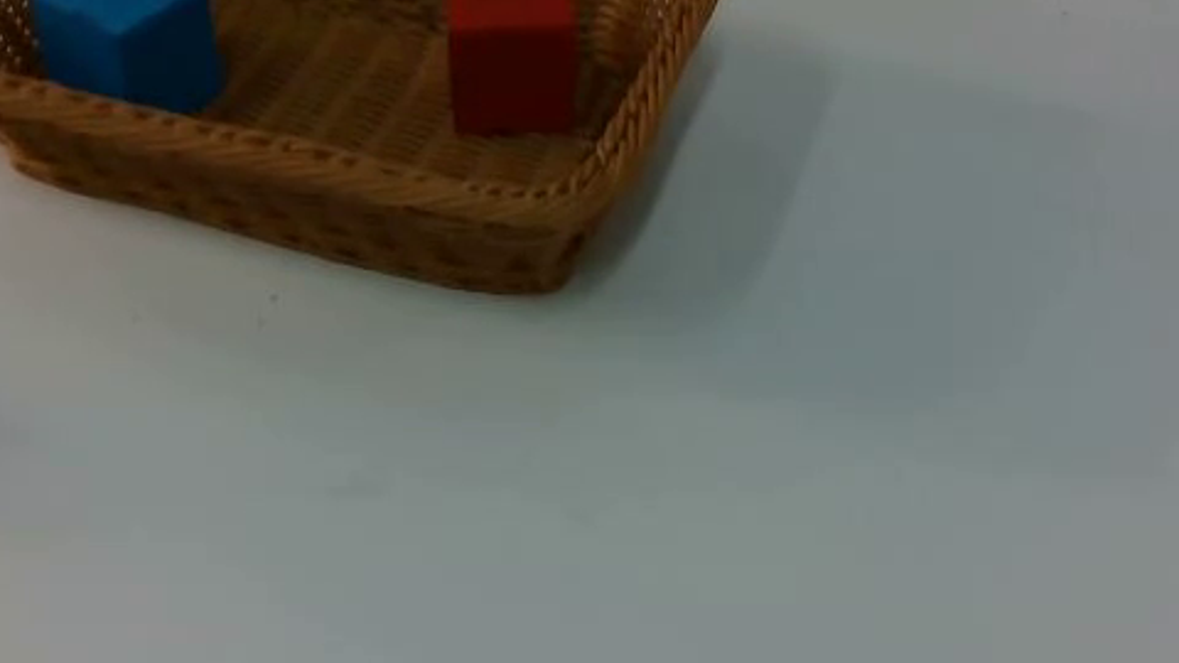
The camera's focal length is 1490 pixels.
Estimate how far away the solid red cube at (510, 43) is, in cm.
57.2
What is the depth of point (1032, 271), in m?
0.57
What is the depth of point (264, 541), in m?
0.49
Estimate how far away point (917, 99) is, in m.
0.64
